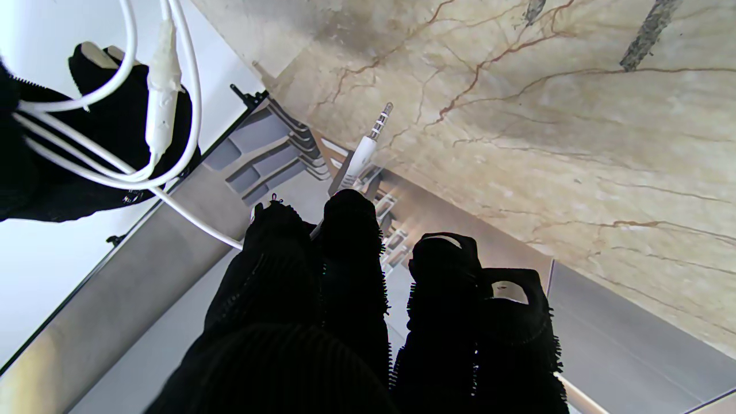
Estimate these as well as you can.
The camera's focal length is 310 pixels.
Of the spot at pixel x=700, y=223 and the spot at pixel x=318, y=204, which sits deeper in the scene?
spot at pixel x=318, y=204
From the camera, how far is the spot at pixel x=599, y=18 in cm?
15.0
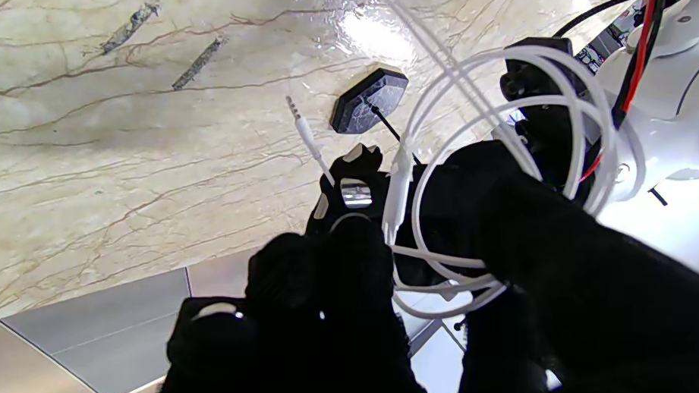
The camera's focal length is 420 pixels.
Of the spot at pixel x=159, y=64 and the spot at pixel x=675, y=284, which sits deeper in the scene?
spot at pixel x=159, y=64
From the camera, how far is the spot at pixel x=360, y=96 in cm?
43.5
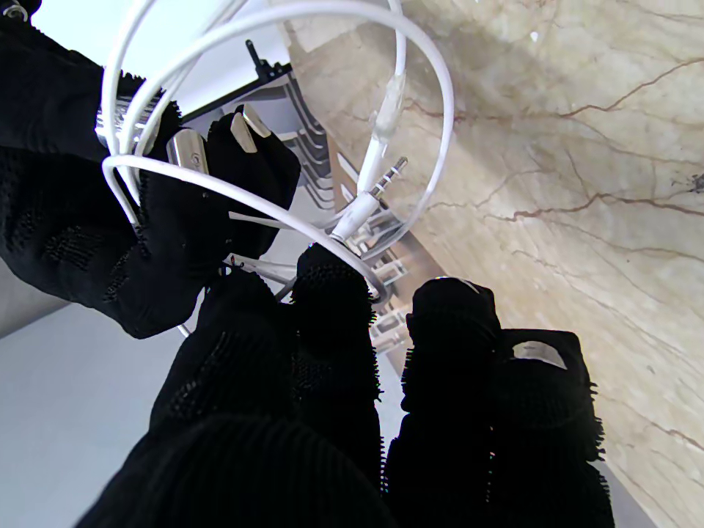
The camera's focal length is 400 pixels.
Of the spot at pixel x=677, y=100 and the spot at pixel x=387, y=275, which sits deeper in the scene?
spot at pixel x=387, y=275
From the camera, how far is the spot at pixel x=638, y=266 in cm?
22.8
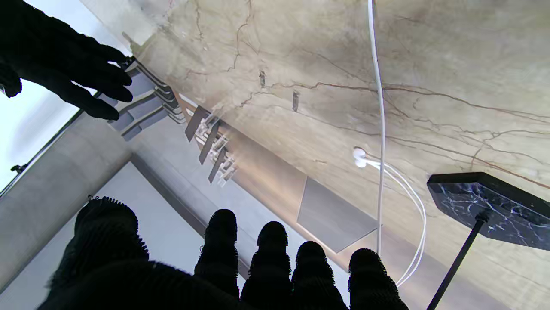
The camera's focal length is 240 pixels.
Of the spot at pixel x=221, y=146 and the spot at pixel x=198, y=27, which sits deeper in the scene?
spot at pixel x=221, y=146
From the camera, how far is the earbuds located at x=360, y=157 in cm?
28.6
